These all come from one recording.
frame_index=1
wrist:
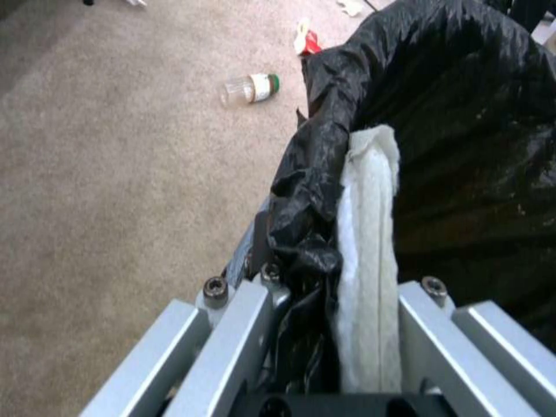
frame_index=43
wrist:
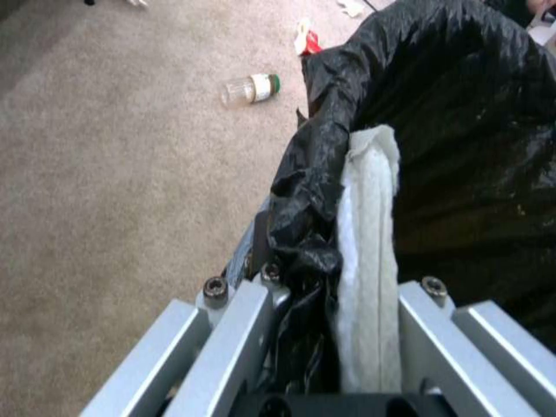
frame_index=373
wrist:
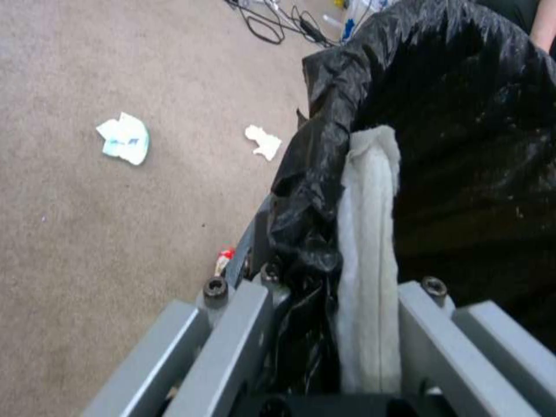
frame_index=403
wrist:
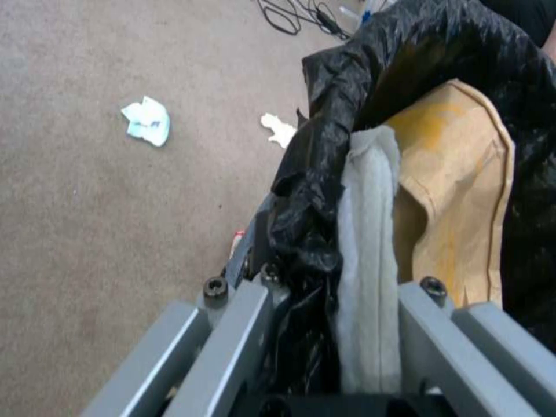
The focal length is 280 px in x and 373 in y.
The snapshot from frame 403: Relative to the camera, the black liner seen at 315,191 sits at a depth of 11 centimeters.
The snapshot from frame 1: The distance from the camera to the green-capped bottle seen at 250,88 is 73 centimeters.
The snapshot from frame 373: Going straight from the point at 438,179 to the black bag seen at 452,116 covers 3 centimeters.
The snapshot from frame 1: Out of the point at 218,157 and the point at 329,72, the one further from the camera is the point at 218,157.
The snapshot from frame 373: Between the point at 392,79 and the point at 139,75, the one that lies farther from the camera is the point at 139,75.
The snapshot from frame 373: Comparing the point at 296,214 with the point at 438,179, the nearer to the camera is the point at 296,214.
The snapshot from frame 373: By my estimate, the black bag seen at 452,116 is 17 centimeters from the camera.
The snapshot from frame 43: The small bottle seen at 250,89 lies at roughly 74 centimeters from the camera.
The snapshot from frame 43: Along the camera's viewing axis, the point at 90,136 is 58 centimeters out.
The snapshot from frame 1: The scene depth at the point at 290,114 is 78 centimeters.
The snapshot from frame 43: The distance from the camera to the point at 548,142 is 16 centimeters.
